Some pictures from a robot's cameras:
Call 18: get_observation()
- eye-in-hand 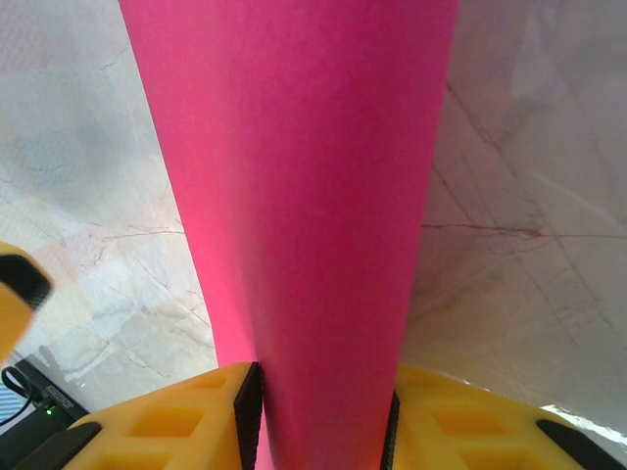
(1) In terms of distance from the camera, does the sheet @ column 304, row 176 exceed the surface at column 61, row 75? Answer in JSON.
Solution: {"result": false}
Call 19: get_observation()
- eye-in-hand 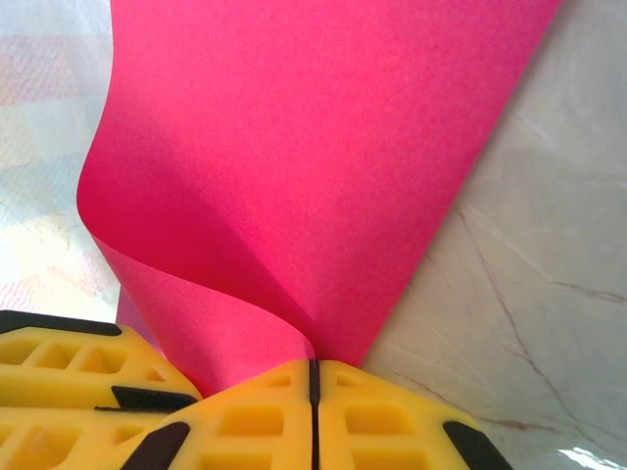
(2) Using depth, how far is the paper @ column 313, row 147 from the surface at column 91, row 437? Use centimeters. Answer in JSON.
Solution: {"result_cm": 7.6}
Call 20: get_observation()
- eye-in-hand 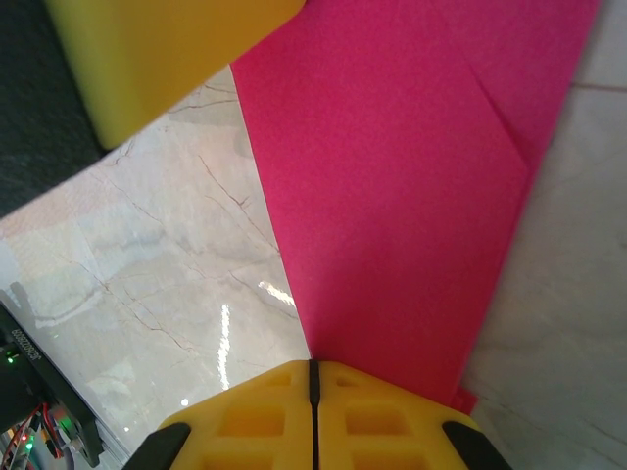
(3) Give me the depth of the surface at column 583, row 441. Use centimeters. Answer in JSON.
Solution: {"result_cm": 6.0}
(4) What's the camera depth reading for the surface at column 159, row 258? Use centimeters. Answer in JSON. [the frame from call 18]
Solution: {"result_cm": 14.4}
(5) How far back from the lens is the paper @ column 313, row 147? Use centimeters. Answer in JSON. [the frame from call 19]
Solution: {"result_cm": 7.1}
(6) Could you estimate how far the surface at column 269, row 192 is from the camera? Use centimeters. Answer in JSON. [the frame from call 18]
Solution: {"result_cm": 7.2}
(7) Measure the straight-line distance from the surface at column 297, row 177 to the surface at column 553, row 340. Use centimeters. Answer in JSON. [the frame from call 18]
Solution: {"result_cm": 5.7}
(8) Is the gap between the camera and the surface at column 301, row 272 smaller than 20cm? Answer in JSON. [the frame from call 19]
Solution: {"result": true}
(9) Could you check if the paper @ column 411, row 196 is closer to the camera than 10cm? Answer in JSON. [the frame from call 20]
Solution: {"result": true}
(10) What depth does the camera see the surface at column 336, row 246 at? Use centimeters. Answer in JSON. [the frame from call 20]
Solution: {"result_cm": 7.7}
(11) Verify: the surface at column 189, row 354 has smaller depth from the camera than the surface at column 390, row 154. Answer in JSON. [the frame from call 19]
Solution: {"result": false}
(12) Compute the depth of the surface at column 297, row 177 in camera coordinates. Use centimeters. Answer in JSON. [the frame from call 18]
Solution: {"result_cm": 6.6}
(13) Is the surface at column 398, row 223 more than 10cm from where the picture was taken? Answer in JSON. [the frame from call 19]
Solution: {"result": false}
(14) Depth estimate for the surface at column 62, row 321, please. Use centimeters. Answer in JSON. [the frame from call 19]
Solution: {"result_cm": 11.5}
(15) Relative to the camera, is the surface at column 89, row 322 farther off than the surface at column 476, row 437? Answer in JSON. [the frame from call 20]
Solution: {"result": true}
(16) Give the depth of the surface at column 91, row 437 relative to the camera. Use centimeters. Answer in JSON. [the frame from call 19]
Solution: {"result_cm": 8.0}
